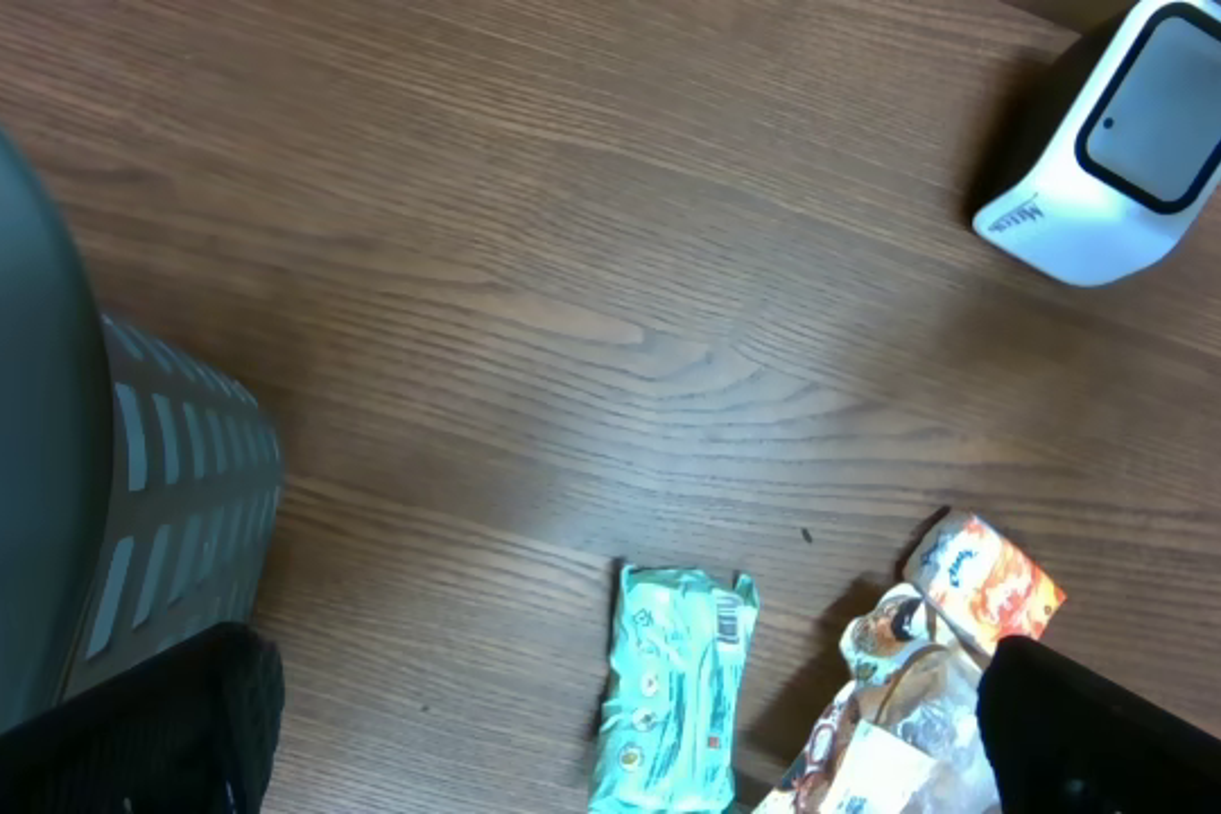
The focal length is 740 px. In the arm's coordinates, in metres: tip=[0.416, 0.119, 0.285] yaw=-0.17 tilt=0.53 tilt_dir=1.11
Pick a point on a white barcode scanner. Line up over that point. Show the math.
White barcode scanner: pixel (1149, 105)
Where the gripper would land: (525, 502)
Error right in the picture ~ 0.299 m
Error up in the picture ~ 0.201 m
Picture right, in the arm's axes = (cos(yaw), sin(yaw)) = (cos(-0.17), sin(-0.17)) = (0.986, -0.169)
Picture up, in the arm's axes = (-sin(yaw), cos(yaw)) = (0.169, 0.986)
Move = error right * picture right + error up * picture up = 0.299 * (0.986, -0.169) + 0.201 * (0.169, 0.986) = (0.329, 0.148) m
Target = tip + move = (0.416, 0.119) + (0.329, 0.148) = (0.745, 0.267) m
Length of the move = sqrt(0.329**2 + 0.148**2) = 0.361 m
Lined up before moving (within 0.02 m)? 0.361 >= 0.02, so no
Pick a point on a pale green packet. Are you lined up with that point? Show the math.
Pale green packet: pixel (681, 618)
Where the gripper would land: (525, 502)
Error right in the picture ~ 0.078 m
Error up in the picture ~ -0.056 m
Picture right, in the arm's axes = (cos(yaw), sin(yaw)) = (cos(-0.17), sin(-0.17)) = (0.986, -0.169)
Picture up, in the arm's axes = (-sin(yaw), cos(yaw)) = (0.169, 0.986)
Move = error right * picture right + error up * picture up = 0.078 * (0.986, -0.169) + (-0.056) * (0.169, 0.986) = (0.067, -0.068) m
Target = tip + move = (0.416, 0.119) + (0.067, -0.068) = (0.483, 0.051) m
Length of the move = sqrt(0.067**2 + (-0.068)**2) = 0.095 m
Lined up (within 0.02 m)? 0.095 >= 0.02, so no
